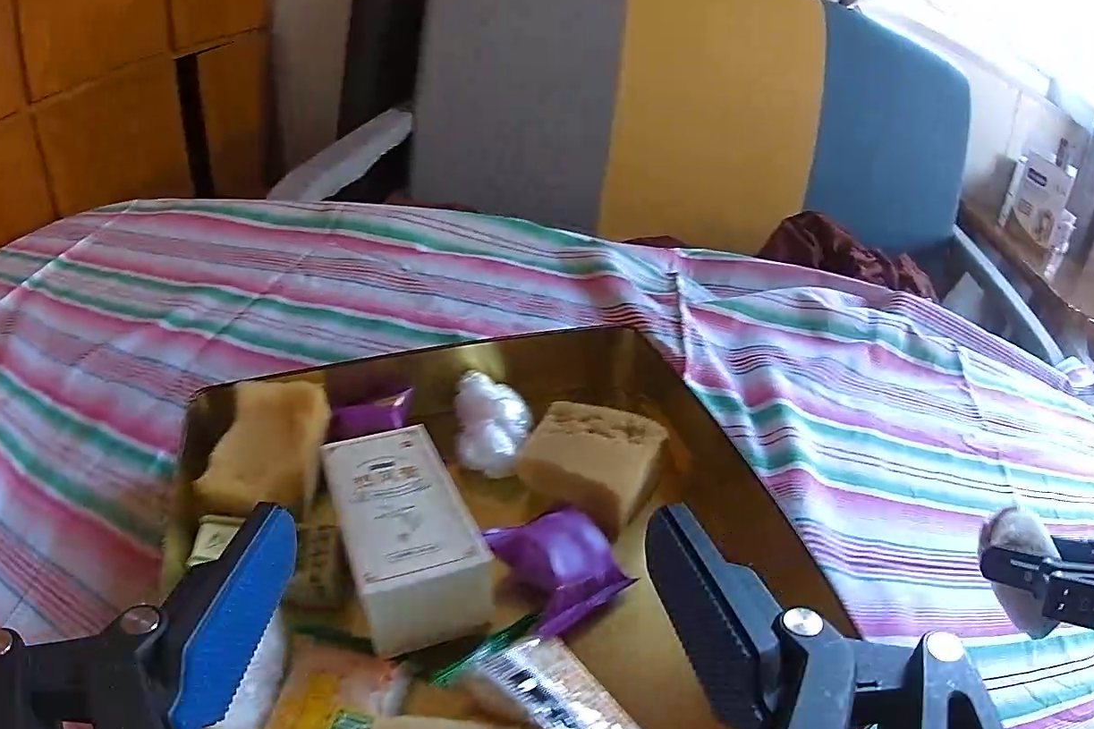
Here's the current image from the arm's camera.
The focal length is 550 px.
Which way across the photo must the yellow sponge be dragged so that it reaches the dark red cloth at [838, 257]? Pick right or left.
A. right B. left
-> A.
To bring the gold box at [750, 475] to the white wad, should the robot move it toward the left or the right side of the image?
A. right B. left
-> B.
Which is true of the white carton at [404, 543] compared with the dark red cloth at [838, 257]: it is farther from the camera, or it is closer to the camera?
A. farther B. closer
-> B.
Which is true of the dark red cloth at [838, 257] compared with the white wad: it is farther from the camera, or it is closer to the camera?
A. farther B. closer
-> A.
